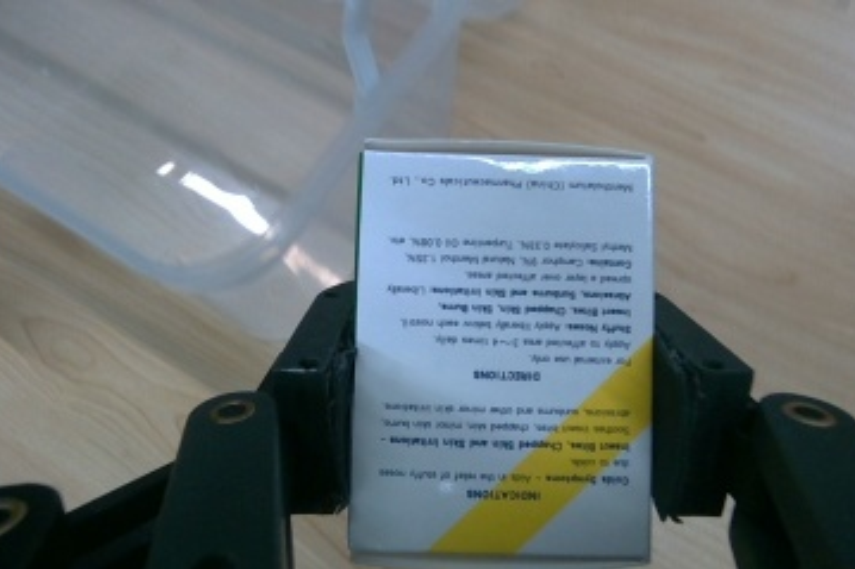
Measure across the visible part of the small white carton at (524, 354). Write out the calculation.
Physical size ≈ 4.5 cm
Endpoints: (357, 349), (650, 358)
Size in pixels = √((650 - 357)² + (358 - 349)²) = 293 px
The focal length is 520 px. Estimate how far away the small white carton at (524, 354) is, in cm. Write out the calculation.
Depth = focal length × physical size / size in pixels = 520 × 4.5 / 293 = 8.0 cm
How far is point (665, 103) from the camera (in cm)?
31.1
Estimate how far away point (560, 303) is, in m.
0.08
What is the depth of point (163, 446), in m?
0.24
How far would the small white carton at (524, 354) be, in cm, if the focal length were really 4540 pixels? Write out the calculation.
Depth = focal length × physical size / size in pixels = 4540 × 4.5 / 293 = 69.7 cm
